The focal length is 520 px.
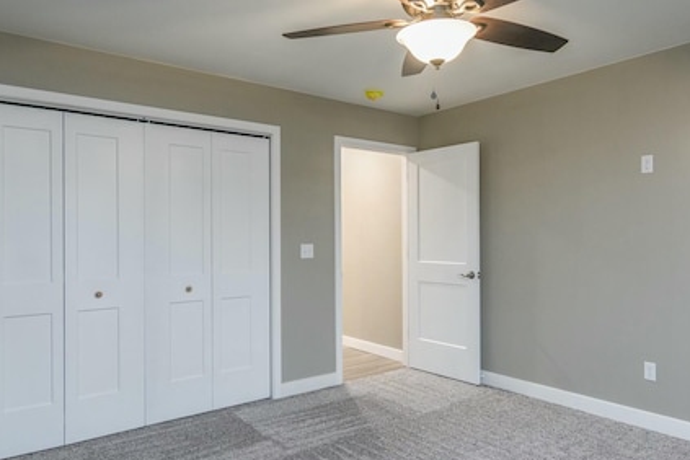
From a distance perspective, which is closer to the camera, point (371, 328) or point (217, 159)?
point (217, 159)

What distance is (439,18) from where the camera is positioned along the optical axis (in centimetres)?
194

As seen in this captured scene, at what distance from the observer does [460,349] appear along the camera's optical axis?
442cm

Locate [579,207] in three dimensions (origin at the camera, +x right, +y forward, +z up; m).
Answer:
(1.75, 3.70, 0.16)

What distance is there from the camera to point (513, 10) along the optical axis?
104 inches

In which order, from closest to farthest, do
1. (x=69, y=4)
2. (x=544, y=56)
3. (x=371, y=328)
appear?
1. (x=69, y=4)
2. (x=544, y=56)
3. (x=371, y=328)

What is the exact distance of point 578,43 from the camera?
3090 millimetres

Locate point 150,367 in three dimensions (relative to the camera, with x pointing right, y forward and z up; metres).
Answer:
(-1.32, 3.68, -0.95)

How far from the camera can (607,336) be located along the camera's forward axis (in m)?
3.52

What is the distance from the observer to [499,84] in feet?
13.0

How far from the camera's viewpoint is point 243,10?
2.76 metres

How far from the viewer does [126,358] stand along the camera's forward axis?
358 centimetres

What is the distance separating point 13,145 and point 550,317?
12.4 ft

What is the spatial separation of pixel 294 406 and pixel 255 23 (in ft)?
8.79

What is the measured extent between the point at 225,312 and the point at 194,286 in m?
0.31

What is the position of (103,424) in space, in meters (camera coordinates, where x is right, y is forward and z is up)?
(-1.55, 3.48, -1.26)

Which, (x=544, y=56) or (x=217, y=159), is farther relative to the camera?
(x=217, y=159)

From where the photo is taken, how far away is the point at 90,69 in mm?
3418

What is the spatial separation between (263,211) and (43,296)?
5.14 feet

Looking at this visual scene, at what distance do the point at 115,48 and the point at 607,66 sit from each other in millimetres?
3285

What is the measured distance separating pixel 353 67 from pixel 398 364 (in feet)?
9.61

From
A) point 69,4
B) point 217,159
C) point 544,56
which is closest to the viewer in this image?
point 69,4

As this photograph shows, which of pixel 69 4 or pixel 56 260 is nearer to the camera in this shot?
pixel 69 4
